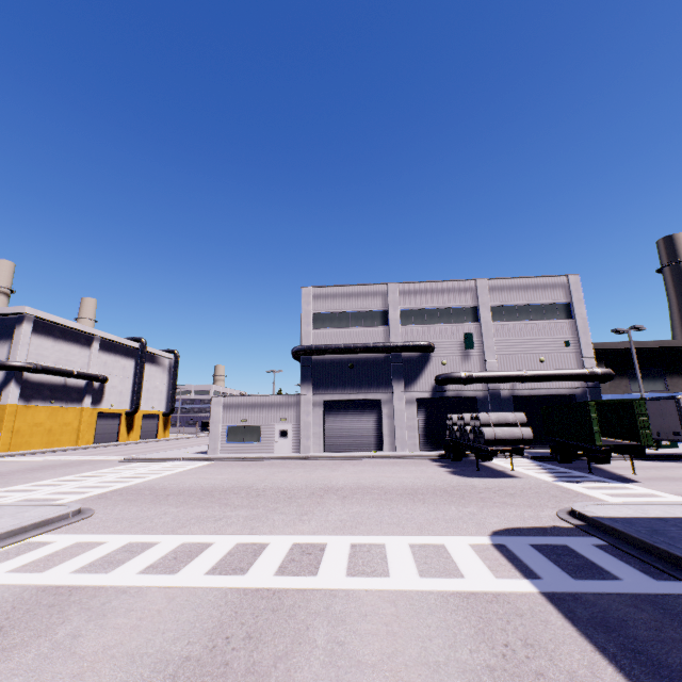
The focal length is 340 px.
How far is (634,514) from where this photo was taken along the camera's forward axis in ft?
30.7

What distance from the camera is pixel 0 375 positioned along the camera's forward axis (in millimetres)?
37375

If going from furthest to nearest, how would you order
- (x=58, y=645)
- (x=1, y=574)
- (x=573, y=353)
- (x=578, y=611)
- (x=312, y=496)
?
1. (x=573, y=353)
2. (x=312, y=496)
3. (x=1, y=574)
4. (x=578, y=611)
5. (x=58, y=645)

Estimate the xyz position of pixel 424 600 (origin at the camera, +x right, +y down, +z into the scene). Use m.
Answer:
(1.38, 4.28, 5.62)

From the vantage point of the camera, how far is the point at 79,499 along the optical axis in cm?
1383

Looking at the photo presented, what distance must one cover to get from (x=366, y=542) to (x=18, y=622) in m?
6.37

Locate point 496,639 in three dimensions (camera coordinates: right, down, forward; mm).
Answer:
(2087, 4023, 4590)

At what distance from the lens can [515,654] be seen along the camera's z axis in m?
4.30

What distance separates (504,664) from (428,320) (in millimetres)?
27946

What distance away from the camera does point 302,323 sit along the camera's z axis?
31.3 meters

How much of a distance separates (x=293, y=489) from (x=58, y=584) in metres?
9.31

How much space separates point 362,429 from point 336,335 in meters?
8.66

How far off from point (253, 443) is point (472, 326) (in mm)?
21776

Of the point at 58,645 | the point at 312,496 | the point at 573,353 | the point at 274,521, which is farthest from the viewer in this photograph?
the point at 573,353

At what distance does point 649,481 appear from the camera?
15352 mm

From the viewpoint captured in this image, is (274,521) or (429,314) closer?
(274,521)

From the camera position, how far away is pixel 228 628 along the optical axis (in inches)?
195

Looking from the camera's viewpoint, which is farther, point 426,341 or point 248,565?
point 426,341

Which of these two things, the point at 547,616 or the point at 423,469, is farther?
the point at 423,469

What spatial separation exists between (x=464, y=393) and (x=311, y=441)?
13.6 metres

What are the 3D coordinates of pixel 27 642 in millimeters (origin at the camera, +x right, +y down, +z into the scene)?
(-4357, 4180, 4734)

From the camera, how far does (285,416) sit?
29719 millimetres

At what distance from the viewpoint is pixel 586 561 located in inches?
277
